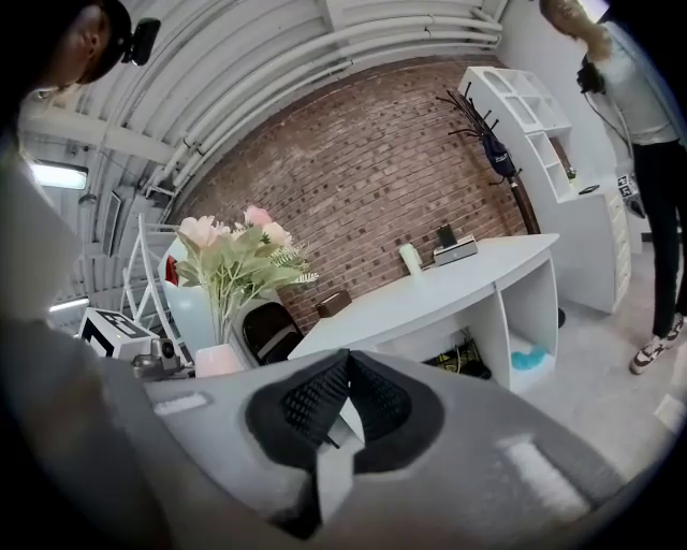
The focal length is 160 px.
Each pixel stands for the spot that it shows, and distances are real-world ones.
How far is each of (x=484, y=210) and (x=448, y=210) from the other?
0.297m

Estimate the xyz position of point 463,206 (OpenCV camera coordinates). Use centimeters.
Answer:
(81.8, -45.1, 94.3)

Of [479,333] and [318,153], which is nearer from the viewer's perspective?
[479,333]

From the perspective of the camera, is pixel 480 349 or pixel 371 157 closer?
pixel 480 349

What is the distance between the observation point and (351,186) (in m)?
1.066

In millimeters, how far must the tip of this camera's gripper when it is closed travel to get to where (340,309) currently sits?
914

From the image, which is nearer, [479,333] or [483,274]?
[483,274]

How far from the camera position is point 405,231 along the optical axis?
1.041 metres

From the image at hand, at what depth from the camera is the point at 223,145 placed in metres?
1.120

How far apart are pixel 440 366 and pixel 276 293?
4.397 ft

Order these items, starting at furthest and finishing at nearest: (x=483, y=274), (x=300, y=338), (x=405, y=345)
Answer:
(x=300, y=338) > (x=405, y=345) > (x=483, y=274)

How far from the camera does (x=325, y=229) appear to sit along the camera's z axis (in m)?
1.134

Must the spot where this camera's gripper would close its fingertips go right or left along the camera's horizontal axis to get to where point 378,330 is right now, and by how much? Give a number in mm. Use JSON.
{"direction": "right", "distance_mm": 121}

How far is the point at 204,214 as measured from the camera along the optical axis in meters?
1.348

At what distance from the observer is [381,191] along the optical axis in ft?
3.397

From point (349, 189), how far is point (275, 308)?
97.3cm

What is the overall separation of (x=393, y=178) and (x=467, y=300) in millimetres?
927

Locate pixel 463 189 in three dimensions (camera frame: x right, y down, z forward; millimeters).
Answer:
(828, -578, 927)

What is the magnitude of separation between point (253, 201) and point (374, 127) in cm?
113.6

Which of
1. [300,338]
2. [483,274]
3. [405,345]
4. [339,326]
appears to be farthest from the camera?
[300,338]

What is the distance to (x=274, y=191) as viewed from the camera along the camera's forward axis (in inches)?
46.26

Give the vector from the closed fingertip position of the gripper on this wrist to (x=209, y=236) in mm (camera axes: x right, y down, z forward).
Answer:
(-140, -91, 38)

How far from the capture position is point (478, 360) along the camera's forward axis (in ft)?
2.724

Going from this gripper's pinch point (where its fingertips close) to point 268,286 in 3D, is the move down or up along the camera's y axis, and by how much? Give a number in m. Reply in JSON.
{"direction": "up", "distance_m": 0.035}

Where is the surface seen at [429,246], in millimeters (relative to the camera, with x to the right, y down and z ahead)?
(570, -169, 1021)

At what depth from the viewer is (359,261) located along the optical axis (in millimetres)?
1119

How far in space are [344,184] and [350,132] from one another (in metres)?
0.442
